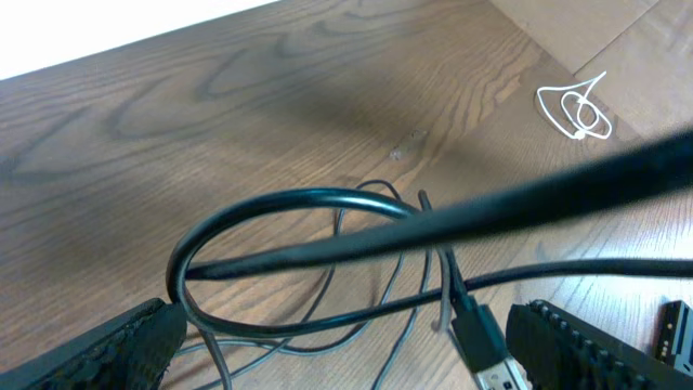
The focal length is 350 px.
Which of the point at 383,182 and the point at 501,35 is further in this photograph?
the point at 501,35

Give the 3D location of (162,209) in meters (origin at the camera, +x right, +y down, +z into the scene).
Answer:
(-0.181, 0.014, 0.341)

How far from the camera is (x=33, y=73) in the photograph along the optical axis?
0.361 metres

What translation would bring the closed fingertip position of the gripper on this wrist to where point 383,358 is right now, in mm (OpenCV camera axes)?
(35, 127, 251)

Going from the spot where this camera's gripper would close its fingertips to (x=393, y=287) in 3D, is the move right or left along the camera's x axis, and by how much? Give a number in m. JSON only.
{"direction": "right", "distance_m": 0.050}

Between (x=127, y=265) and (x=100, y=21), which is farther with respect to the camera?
(x=100, y=21)

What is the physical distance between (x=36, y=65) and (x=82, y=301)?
10.14 inches

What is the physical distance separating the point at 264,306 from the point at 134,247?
0.129 meters

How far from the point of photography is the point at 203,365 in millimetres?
293

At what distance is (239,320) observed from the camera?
31.9 cm

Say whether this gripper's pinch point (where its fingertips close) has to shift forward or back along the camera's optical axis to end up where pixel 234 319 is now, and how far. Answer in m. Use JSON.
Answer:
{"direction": "forward", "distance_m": 0.223}

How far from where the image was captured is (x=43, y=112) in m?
0.346

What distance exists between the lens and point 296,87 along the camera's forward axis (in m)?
0.472

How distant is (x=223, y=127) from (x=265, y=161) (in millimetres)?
64

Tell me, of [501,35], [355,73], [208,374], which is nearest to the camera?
[208,374]

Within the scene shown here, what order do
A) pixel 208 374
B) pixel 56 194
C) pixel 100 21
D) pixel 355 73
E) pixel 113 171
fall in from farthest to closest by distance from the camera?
pixel 355 73
pixel 100 21
pixel 113 171
pixel 56 194
pixel 208 374

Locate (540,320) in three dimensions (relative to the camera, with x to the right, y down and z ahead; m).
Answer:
(0.043, 0.028, 0.079)

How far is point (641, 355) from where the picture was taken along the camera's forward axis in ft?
0.205

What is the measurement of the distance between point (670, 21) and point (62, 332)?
0.953 metres

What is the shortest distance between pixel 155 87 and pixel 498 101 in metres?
0.531

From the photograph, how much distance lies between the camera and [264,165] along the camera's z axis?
40.1 centimetres

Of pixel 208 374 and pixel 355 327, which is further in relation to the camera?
pixel 355 327

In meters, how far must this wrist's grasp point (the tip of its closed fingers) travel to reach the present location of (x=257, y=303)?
0.259

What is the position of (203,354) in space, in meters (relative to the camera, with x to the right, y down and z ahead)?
(-0.124, 0.136, 0.297)

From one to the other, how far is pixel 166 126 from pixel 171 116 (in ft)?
0.048

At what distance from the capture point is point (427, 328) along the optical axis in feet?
1.234

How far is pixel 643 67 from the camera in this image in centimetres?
67.0
